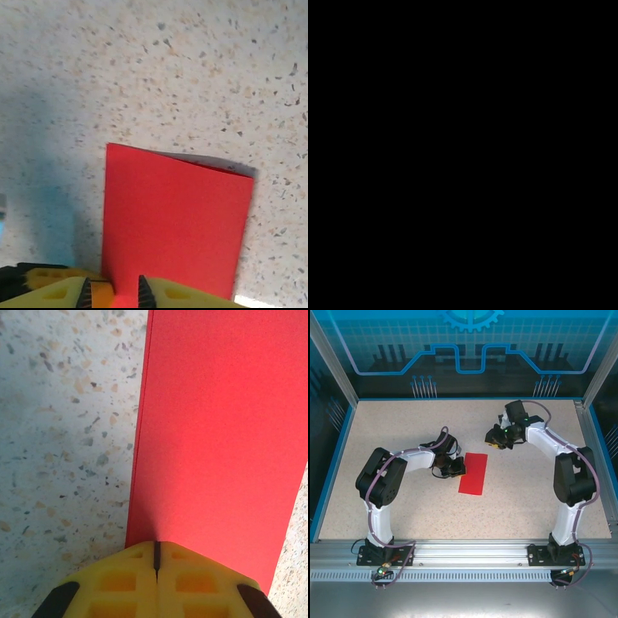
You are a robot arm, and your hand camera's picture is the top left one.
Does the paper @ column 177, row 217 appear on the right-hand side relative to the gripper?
yes
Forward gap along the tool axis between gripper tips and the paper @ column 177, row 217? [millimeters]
100
